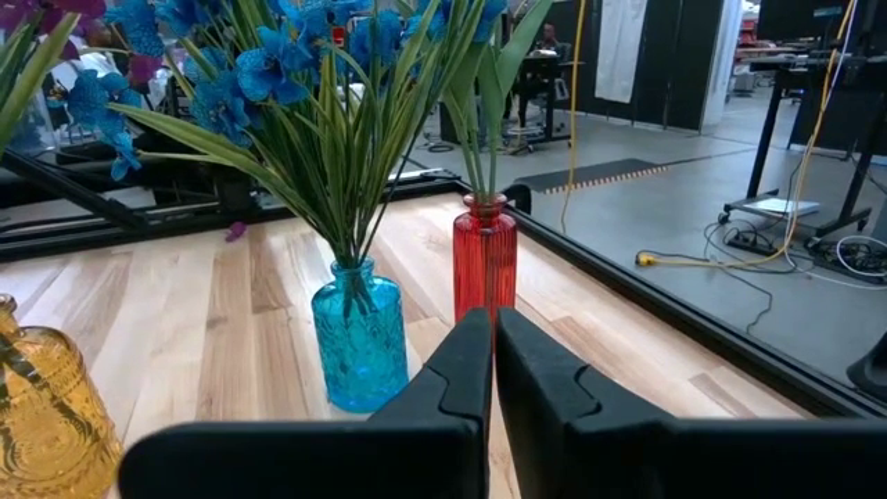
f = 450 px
Along the direction of approach, how far does the blue vase at (359, 340) lie ahead of the tips (millimeters)?
174
Tell me how to nudge the arm so it's aiming right at the blue vase at (359, 340). Give it in millimeters. Count right and up as positive.
-74, -110
How deep is the red vase at (484, 264) relative to the fingertips, in the gripper's pointing direction (millimeters)?
238
